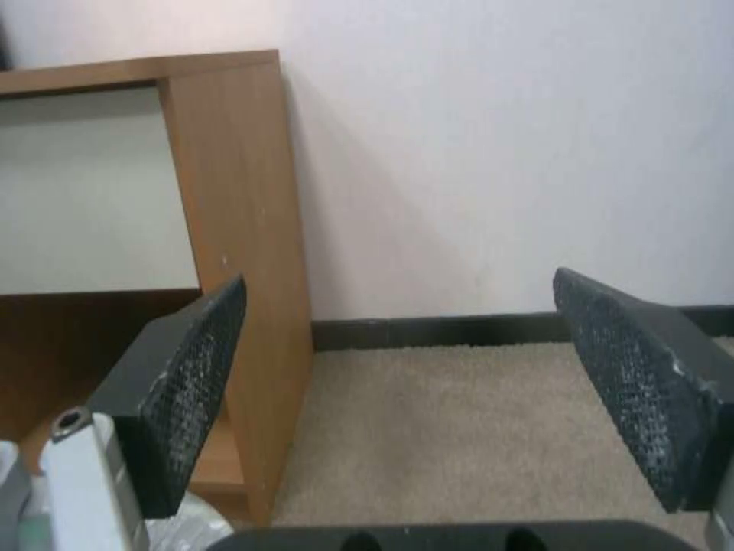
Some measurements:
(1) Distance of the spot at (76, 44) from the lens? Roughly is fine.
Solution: 619 mm.
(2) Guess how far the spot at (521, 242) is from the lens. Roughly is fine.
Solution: 681 mm.
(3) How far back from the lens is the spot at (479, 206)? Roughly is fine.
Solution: 663 mm.
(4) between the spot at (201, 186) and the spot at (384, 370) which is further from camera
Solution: The spot at (384, 370).
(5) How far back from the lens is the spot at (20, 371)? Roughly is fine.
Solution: 574 mm.
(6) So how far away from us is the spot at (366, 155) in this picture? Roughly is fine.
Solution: 644 mm.
